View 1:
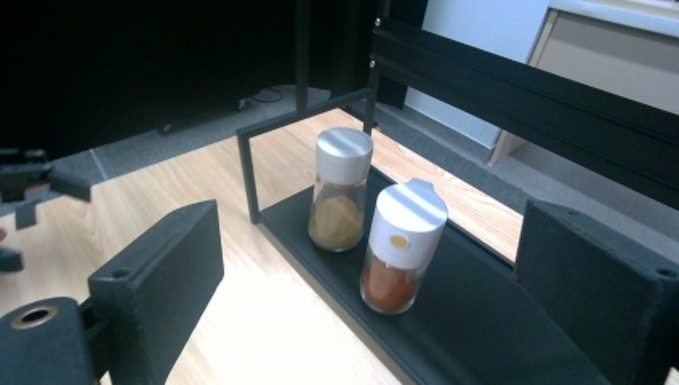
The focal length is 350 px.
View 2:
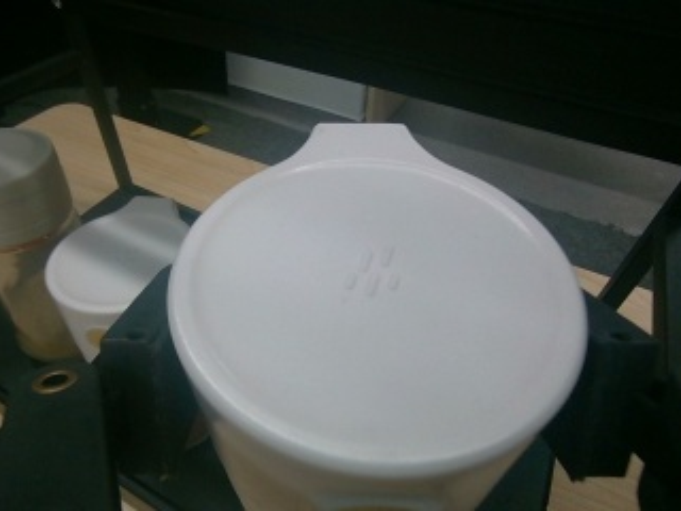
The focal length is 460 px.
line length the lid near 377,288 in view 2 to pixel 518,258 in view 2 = 2.6 centimeters
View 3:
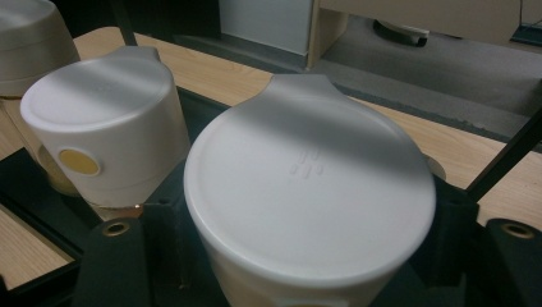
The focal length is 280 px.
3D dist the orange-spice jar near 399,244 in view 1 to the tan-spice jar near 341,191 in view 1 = 10.6 centimeters
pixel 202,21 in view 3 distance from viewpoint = 172.2 centimeters
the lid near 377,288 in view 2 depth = 7.5 centimeters
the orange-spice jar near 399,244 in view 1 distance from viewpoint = 28.8 centimeters
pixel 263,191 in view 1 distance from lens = 53.0 centimeters
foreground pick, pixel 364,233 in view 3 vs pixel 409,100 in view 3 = pixel 364,233 in view 3
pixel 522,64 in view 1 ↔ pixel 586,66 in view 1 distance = 127.8 centimeters
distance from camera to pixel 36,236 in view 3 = 24.3 centimeters
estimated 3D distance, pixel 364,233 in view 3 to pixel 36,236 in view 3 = 29.6 centimeters
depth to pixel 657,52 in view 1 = 113.3 centimeters
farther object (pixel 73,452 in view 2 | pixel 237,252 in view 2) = pixel 237,252 in view 2
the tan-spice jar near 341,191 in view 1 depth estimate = 37.2 centimeters
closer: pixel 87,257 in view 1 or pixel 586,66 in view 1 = pixel 87,257 in view 1
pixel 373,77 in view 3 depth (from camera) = 166.9 centimeters
